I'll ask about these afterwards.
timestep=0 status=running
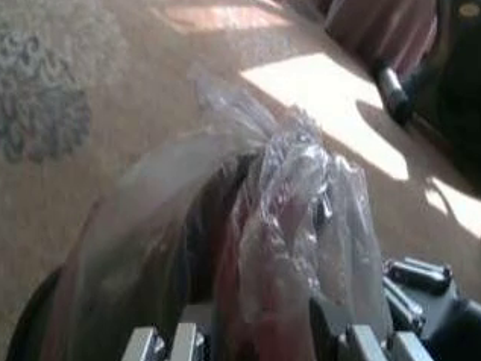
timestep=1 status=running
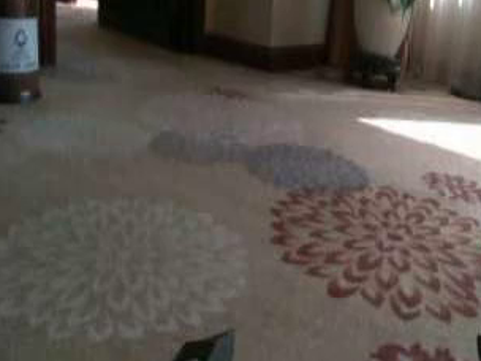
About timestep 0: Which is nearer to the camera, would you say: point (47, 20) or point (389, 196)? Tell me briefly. Point (47, 20) is in front.
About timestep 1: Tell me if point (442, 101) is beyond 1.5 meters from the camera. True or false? true
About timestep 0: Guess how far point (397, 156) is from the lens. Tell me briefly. Around 1.77 meters.
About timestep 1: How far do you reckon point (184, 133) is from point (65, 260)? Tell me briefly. 0.72 meters or so.
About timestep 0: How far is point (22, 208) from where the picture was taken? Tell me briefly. The camera is 0.75 meters from point (22, 208).
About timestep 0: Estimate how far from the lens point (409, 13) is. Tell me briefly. I'd say 2.30 meters.
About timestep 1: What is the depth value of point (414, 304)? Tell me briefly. The depth is 0.86 meters.
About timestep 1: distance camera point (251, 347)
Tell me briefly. 0.74 meters, roughly.
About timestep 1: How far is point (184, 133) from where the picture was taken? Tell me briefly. It's about 1.60 meters away.
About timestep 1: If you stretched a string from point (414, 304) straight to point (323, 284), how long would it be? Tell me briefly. The distance is about 0.16 meters.
